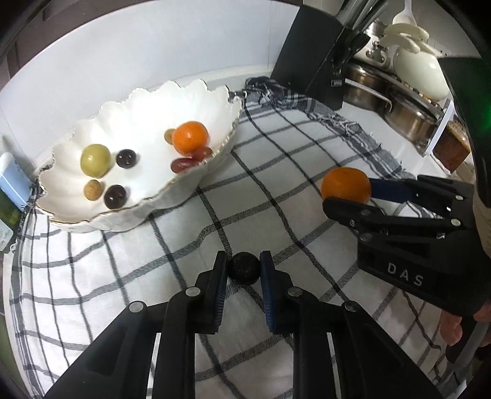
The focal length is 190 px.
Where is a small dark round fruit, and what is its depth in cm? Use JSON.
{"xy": [245, 268], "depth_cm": 11.6}
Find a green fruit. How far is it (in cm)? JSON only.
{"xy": [95, 160], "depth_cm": 18.3}
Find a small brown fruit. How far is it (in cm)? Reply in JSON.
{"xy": [93, 189], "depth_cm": 17.5}
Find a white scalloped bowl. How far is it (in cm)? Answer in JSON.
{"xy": [196, 92], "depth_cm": 24.6}
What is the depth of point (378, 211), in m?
0.097
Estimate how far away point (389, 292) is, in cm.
13.2
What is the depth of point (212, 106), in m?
0.230
